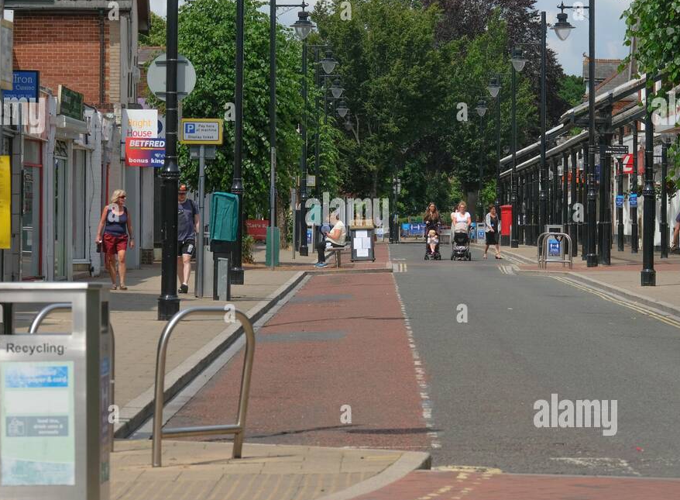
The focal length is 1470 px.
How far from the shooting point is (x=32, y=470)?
7.01m

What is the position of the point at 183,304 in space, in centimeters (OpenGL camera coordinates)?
(-257, -89, -2406)

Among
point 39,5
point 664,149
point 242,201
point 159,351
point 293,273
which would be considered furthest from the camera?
point 664,149

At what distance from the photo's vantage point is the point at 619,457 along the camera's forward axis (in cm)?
1016

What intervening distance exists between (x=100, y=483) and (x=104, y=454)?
0.52ft

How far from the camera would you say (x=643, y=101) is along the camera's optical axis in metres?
25.8

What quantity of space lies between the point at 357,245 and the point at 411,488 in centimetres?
3895

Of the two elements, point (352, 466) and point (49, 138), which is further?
point (49, 138)

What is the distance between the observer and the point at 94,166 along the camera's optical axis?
37.2 meters

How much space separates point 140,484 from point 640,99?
21.3 metres

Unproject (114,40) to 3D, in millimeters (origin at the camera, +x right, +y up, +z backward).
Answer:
(-6345, 5877, -41248)

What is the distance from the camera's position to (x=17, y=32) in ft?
134

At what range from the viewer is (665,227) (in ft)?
161

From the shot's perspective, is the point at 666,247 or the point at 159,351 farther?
the point at 666,247

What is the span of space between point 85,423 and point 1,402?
0.43 meters

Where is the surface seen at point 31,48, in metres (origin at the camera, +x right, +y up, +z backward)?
(-8.64, 5.64, -41.10)

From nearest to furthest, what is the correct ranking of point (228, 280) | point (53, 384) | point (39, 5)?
1. point (53, 384)
2. point (39, 5)
3. point (228, 280)

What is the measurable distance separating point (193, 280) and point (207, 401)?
20464 mm

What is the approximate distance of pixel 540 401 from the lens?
1286 centimetres

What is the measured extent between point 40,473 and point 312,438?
4035mm

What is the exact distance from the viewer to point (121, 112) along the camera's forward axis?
40966mm

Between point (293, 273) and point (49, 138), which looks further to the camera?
point (293, 273)

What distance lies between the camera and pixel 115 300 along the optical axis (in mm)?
25050
